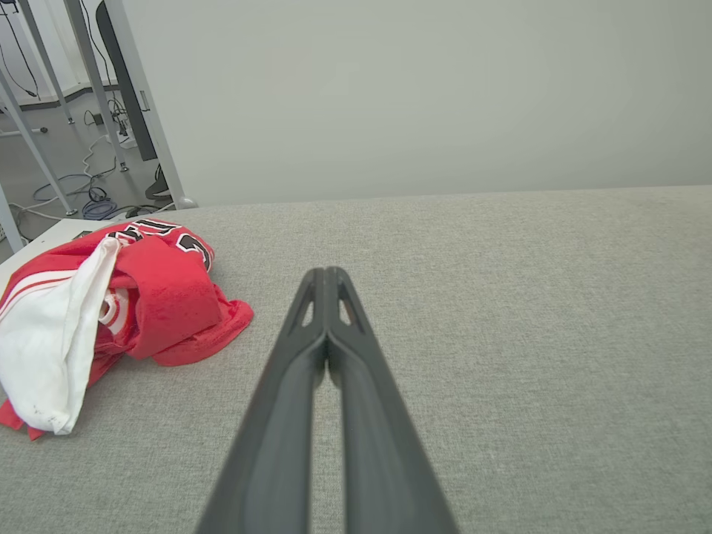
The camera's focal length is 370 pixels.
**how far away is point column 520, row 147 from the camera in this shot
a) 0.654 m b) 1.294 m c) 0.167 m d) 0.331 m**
a) 0.654 m

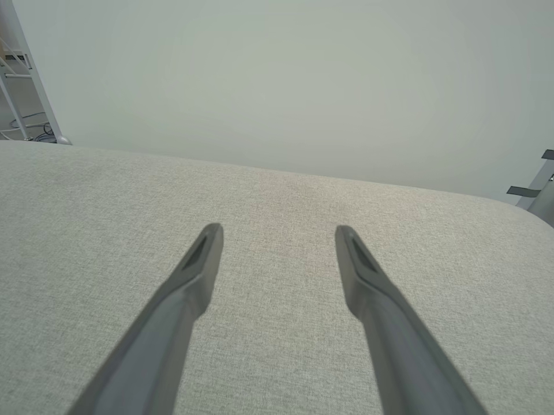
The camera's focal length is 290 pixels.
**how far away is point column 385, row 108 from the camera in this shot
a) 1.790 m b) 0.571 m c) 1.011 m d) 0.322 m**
b) 0.571 m

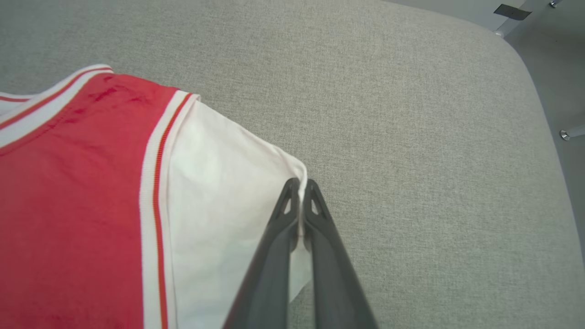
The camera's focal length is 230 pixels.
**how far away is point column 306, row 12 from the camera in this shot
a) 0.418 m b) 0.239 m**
b) 0.239 m

